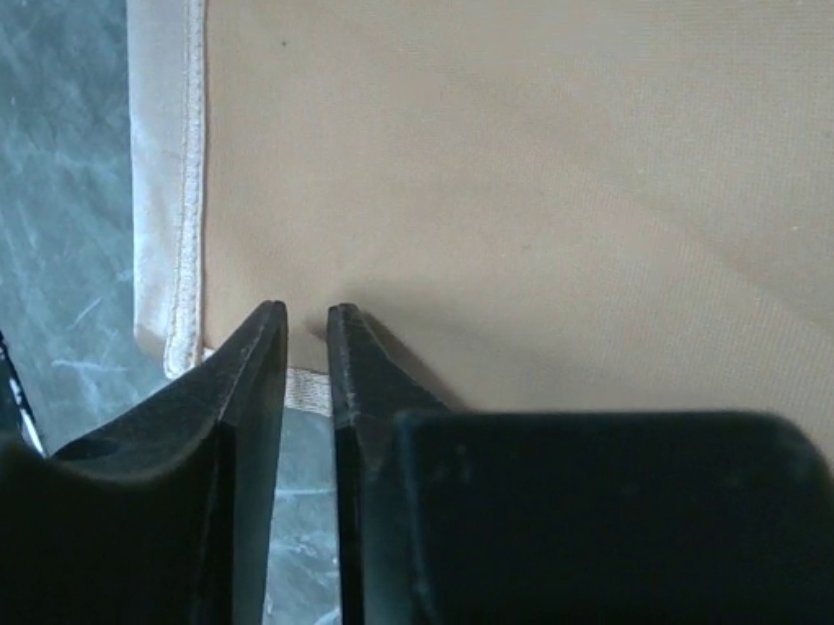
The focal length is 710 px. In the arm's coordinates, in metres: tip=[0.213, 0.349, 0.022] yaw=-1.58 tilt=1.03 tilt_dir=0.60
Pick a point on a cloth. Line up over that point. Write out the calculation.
Cloth: pixel (609, 70)
Going straight down, the gripper lands at: (340, 312)
Gap right in the picture ≈ 0.059 m
Gap up in the picture ≈ 0.047 m
Picture right, in the arm's axes = (cos(yaw), sin(yaw)) = (cos(-1.58), sin(-1.58)) = (-0.009, -1.000)
Picture up, in the arm's axes = (-sin(yaw), cos(yaw)) = (1.000, -0.009)
Move = gap right * picture right + gap up * picture up = 0.059 * (-0.009, -1.000) + 0.047 * (1.000, -0.009) = (0.046, -0.059) m
New position = tip + move = (0.213, 0.349) + (0.046, -0.059) = (0.259, 0.290) m
Distance to move = sqrt(0.046^2 + (-0.059)^2) = 0.075 m
Lined up to begin with (within 0.02 m)? 0.075 >= 0.02, so no
